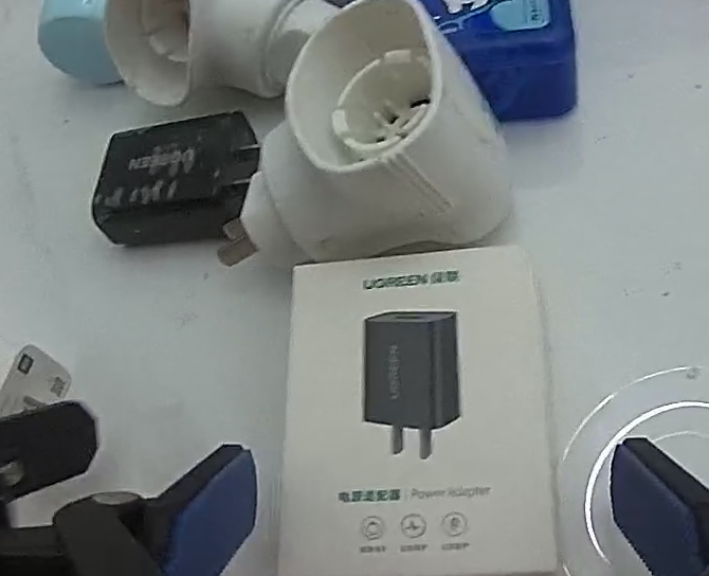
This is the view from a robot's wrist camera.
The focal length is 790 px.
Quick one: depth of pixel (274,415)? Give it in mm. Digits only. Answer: 198
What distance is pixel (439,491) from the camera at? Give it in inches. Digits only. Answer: 5.5
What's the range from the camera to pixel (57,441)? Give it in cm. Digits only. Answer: 16.9
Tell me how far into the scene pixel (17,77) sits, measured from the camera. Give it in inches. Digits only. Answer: 11.9
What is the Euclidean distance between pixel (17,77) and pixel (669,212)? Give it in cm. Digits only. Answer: 25.5
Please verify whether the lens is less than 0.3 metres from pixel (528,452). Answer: yep
